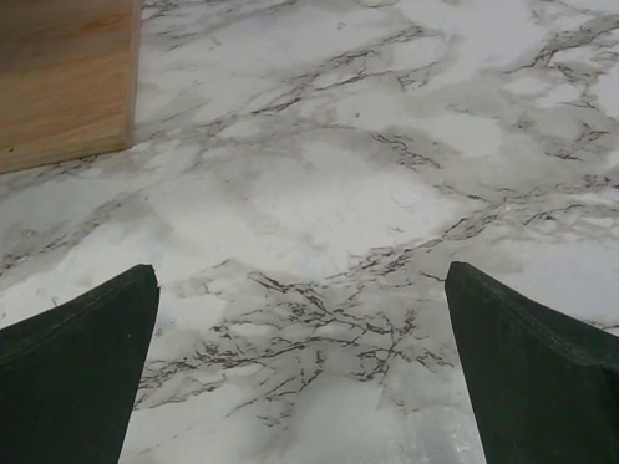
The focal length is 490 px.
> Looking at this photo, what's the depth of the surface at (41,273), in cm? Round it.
25 cm
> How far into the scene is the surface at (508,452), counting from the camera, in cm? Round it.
10 cm
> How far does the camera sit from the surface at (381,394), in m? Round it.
0.20 m
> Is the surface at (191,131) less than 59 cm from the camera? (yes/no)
Yes
